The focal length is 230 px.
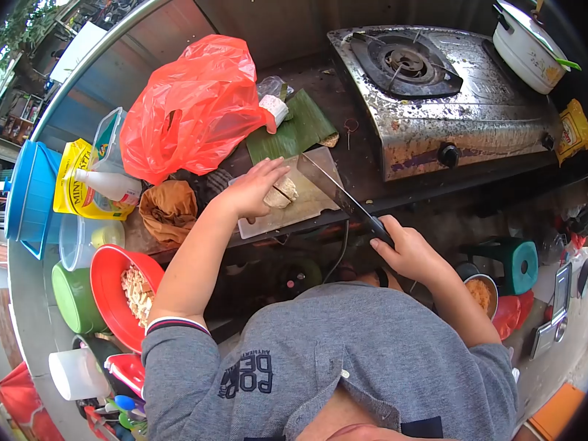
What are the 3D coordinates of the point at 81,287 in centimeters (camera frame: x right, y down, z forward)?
(-72.5, 22.9, 48.6)

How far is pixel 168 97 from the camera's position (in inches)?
10.15

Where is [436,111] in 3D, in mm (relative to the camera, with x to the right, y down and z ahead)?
(261, -197, 314)

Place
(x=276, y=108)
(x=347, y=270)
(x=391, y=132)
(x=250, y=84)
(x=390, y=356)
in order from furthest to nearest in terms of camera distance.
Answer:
(x=347, y=270) > (x=276, y=108) > (x=391, y=132) > (x=250, y=84) > (x=390, y=356)

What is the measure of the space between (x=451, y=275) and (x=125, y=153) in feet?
1.693

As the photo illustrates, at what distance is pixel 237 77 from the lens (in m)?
0.258

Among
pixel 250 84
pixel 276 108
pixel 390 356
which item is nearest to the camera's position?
pixel 390 356

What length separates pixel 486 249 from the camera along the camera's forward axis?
1124 mm

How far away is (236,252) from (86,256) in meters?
0.961

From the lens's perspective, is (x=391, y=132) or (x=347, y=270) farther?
(x=347, y=270)

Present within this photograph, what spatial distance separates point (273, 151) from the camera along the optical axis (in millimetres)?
497

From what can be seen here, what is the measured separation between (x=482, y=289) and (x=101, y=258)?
1358 millimetres

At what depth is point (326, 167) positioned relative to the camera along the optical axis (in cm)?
45.8

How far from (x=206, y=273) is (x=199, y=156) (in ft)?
0.595

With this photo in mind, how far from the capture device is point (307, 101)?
478 millimetres

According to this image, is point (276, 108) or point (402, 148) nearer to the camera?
point (402, 148)

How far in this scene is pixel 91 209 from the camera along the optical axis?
43.3cm

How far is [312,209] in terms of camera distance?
1.511ft

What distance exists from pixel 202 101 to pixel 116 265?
60.7 centimetres

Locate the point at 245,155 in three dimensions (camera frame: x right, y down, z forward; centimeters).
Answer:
(-11.7, -15.8, 52.4)

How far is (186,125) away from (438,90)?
43.9 centimetres

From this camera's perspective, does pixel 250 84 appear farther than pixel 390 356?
Yes

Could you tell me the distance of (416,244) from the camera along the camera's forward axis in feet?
0.933
